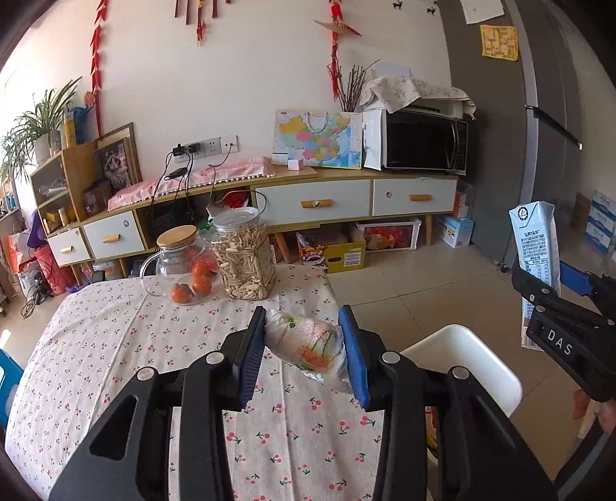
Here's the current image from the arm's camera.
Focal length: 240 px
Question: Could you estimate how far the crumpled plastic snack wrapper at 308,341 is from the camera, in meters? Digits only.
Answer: 0.10

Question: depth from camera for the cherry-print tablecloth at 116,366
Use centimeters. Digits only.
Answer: 27

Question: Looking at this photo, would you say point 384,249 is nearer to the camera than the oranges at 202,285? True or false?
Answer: false

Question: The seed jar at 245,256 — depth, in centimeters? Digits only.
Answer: 39

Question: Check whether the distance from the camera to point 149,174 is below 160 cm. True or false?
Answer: true

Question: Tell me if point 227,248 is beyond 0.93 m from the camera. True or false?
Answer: false

